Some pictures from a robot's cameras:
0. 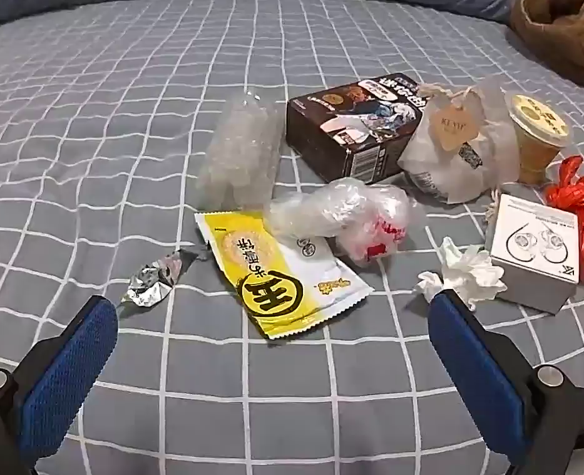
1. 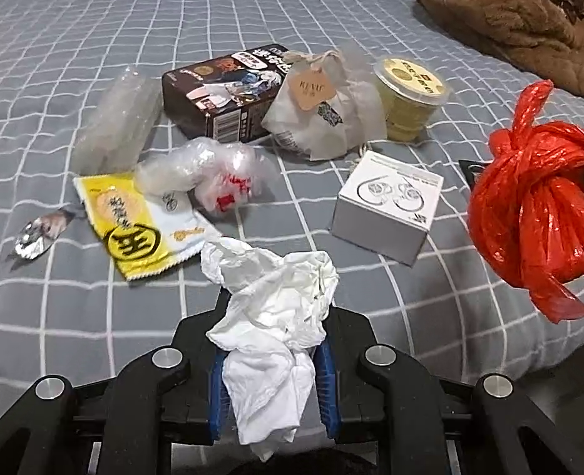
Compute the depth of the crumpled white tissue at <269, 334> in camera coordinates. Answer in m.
0.090 metres

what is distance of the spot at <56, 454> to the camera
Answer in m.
0.050 metres

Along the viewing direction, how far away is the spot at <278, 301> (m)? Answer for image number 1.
0.094 metres

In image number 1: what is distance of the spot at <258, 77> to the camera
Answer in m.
0.348 metres

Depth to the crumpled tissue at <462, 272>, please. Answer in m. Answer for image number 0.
0.218 metres

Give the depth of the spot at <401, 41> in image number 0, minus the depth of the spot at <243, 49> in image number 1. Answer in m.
0.116 metres

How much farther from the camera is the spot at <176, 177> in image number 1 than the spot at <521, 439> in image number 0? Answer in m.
0.206 metres

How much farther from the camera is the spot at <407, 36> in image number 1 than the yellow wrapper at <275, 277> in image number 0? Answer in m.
0.387 metres

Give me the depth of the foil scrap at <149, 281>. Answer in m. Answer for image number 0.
0.235 metres

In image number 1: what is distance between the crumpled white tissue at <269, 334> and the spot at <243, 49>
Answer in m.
0.505 metres

